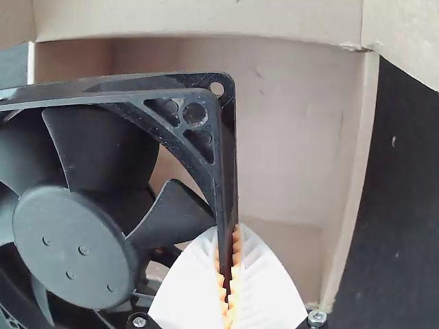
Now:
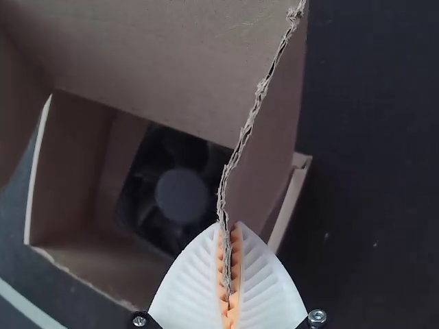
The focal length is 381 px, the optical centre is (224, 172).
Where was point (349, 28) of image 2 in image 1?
out of view
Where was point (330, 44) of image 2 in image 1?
out of view
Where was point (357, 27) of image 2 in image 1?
out of view
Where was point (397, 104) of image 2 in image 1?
out of view
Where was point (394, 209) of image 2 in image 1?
out of view
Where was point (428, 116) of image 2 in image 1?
out of view
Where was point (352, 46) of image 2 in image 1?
out of view
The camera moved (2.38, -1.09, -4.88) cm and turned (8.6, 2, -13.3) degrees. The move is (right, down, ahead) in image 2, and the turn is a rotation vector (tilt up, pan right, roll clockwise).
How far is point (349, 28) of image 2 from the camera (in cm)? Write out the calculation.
Same point in image 1: out of view, so can't triangulate
Depth ~ 26.0 cm
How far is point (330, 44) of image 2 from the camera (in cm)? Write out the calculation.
Same point in image 1: out of view, so can't triangulate
Depth ~ 26.6 cm
